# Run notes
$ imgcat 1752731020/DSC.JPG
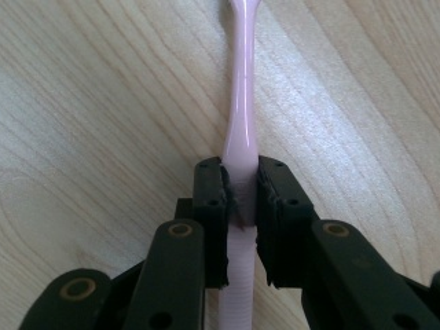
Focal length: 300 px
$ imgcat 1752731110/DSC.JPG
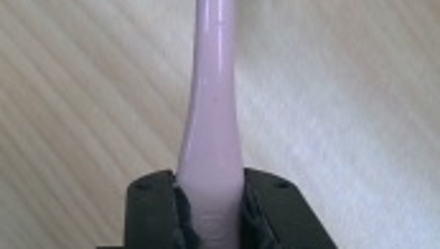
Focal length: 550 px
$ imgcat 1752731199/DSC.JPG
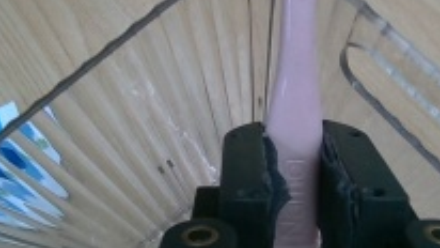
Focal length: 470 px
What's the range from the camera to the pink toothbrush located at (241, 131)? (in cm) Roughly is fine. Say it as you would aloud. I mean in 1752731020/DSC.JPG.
nine centimetres

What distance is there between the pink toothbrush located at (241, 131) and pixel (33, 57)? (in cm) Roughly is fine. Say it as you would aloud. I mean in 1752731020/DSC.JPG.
eight centimetres

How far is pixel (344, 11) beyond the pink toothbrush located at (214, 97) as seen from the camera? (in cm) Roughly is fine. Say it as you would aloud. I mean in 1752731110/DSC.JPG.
thirteen centimetres

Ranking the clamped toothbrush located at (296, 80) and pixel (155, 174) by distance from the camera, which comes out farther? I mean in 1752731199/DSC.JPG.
pixel (155, 174)

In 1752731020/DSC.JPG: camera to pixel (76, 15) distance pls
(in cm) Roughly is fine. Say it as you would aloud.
ten centimetres

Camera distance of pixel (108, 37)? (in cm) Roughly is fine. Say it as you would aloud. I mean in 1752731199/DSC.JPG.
twenty-three centimetres

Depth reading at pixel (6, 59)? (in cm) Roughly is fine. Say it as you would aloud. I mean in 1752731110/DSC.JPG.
twenty-one centimetres

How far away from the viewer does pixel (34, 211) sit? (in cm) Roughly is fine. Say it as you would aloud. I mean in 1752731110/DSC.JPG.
twenty centimetres

